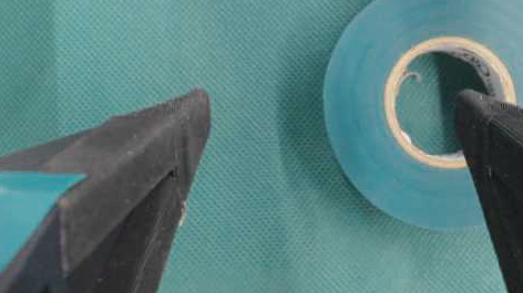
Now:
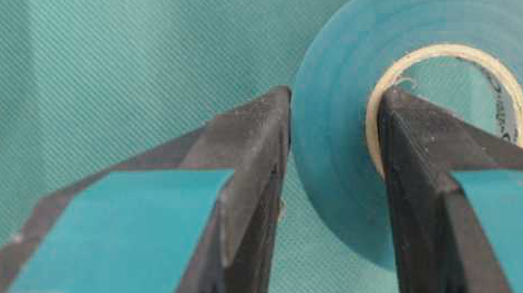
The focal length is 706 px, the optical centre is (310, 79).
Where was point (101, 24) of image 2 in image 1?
[125, 5]
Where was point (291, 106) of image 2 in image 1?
moved
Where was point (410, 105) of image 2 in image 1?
moved
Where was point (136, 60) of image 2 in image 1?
[158, 40]
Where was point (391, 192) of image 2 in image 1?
on the gripper
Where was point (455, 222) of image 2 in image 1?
on the gripper
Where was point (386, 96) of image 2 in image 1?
moved
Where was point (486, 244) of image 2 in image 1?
on the gripper
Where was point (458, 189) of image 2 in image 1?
on the gripper
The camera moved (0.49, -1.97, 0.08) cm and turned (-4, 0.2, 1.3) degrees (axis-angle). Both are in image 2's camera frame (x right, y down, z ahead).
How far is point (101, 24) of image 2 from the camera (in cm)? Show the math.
In image 1: (125, 5)
Lens distortion: small
Corrected for the turn = (125, 5) rotated by (4, -0.2, -1.3) degrees = (118, -41)
Shift in y = -41 - 24 = -65 px
Pixels from centre = -41 - 79 = -120 px
Depth = (focal length · move down - pixels from centre · move ahead) / shift = (706 · (-1.97) - (-120) · 0.08) / (-65) = (-1390.82 - (-9.6)) / (-65) = -1381.22 / (-65) = 21.2 cm
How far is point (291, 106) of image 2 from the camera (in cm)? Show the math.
In image 1: it moved, so can't triangulate
Estimated depth ≈ 15.9 cm
